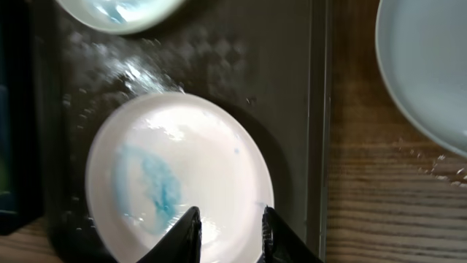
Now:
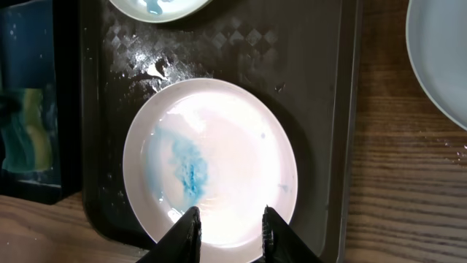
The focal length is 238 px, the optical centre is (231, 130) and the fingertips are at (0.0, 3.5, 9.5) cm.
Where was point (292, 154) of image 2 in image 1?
[266, 170]
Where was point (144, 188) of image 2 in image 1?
[113, 210]
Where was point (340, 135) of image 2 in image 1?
[315, 148]
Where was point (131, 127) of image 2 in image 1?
[93, 145]
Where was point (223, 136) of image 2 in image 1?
[195, 152]
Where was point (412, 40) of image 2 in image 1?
[383, 47]
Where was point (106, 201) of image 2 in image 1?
[73, 226]
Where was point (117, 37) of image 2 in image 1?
[74, 47]
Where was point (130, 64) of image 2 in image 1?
[92, 76]
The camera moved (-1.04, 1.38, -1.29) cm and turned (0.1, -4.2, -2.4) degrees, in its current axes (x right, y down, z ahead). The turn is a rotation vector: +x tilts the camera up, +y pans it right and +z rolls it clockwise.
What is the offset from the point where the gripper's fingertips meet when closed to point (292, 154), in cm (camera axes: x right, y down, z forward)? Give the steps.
In image 1: (266, 170)
Lens distortion: small
Corrected for the turn = (266, 170) rotated by (-0.1, 4.2, 2.4) degrees = (282, 173)
Parallax in y = 173 − 154 = 19 px
Pixels from centre = 173 − 130 = 43 px
Depth = (focal length × move down − pixels from centre × move ahead) / parallax = (238 × 1.38 − 43 × (-1.29)) / 19 = (328.44 − (-55.47)) / 19 = 383.91 / 19 = 20.2 cm
Right of the camera = (x − centre x) × depth / focal length = (292 − 231) × 20.2 / 238 = 5.2 cm
Down from the camera = (y − centre y) × depth / focal length = (154 − 130) × 20.2 / 238 = 2.0 cm
Offset = (right, down, depth) − fingertips = (5.2, 2.0, 20.2) − (0.0, 3.5, 9.5) = (5.2, -1.5, 10.7) cm
If I closed now, would that point be between the fingertips? no
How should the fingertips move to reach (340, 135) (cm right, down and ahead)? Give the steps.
In image 1: (315, 148)
Lens distortion: small
Corrected for the turn = (315, 148) rotated by (-0.1, 4.2, 2.4) degrees = (334, 153)
Parallax in y = 153 − 135 = 18 px
Pixels from centre = 153 − 130 = 23 px
Depth = (focal length × move down − pixels from centre × move ahead) / parallax = (238 × 1.38 − 23 × (-1.29)) / 18 = (328.44 − (-29.67)) / 18 = 358.11 / 18 = 19.9 cm
Right of the camera = (x − centre x) × depth / focal length = (340 − 231) × 19.9 / 238 = 9.1 cm
Down from the camera = (y − centre y) × depth / focal length = (135 − 130) × 19.9 / 238 = 0.4 cm
Offset = (right, down, depth) − fingertips = (9.1, 0.4, 19.9) − (0.0, 3.5, 9.5) = (9.1, -3.1, 10.4) cm
If I closed now, would that point be between the fingertips? no
